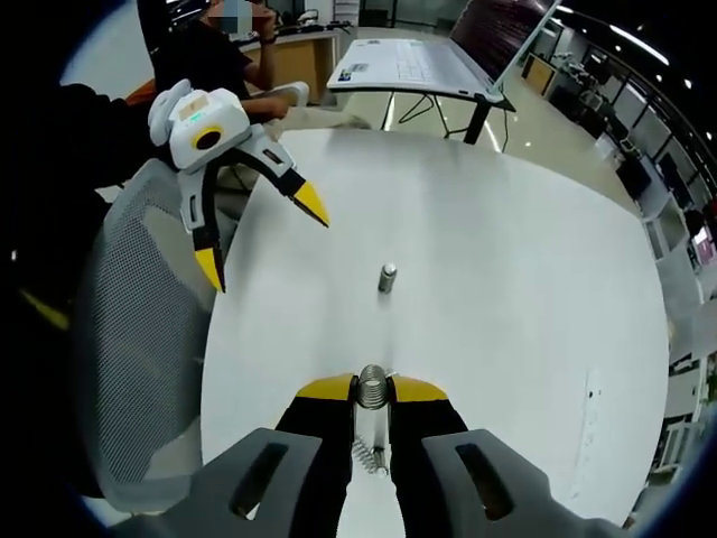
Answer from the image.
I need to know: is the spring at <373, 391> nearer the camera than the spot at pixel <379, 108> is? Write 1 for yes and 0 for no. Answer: 1
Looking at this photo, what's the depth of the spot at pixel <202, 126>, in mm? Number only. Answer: 119
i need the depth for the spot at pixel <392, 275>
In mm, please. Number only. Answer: 231
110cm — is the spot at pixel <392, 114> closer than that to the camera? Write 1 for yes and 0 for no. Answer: 0
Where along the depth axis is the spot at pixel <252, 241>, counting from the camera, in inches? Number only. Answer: 12.0
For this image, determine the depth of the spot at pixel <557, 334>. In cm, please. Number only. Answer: 26.2
